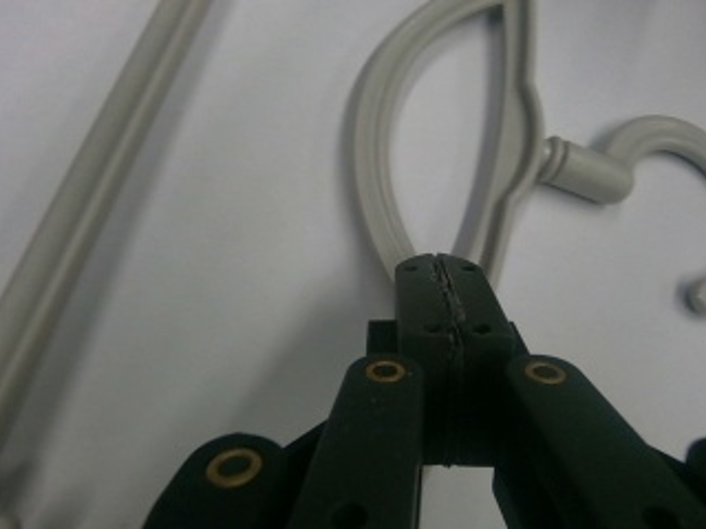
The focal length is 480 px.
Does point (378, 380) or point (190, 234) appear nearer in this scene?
point (378, 380)

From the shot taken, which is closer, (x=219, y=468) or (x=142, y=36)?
(x=219, y=468)

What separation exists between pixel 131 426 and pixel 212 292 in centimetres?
3.3

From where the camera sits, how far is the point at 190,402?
107 mm

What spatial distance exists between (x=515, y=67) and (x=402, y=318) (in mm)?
109

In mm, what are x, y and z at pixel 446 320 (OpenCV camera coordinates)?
(16, 9, 80)

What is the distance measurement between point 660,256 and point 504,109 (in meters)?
0.07

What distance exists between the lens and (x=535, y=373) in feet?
0.23

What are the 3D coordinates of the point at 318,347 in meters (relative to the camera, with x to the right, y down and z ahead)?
(-0.008, 0.020, 0.117)

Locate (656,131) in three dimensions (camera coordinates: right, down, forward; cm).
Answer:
(10.1, -4.5, 15.1)

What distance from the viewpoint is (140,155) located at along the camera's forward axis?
0.407 feet

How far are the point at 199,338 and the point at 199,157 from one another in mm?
47

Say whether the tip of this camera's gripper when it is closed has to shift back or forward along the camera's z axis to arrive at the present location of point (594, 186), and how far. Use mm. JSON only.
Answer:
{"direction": "forward", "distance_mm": 24}

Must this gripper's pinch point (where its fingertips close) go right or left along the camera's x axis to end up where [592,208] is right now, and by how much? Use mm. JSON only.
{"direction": "right", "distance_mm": 54}

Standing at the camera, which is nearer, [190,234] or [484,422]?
[484,422]

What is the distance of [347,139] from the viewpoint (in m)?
0.14

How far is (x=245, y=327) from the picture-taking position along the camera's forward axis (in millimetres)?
115

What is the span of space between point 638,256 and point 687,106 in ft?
0.21

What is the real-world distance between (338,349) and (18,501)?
69 millimetres

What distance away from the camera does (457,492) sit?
0.342 feet

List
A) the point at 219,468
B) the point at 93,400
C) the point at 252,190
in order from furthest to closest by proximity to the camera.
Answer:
the point at 252,190, the point at 93,400, the point at 219,468

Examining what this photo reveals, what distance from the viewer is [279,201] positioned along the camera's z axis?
4.97 inches

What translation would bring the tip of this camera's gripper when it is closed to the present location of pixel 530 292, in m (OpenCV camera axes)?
(0.030, 0.000, 0.018)

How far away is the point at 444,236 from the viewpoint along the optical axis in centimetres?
13.1

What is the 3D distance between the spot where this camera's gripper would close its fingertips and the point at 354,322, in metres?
0.02

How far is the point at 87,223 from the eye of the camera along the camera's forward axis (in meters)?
0.11

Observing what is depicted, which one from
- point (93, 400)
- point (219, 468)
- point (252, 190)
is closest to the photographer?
point (219, 468)
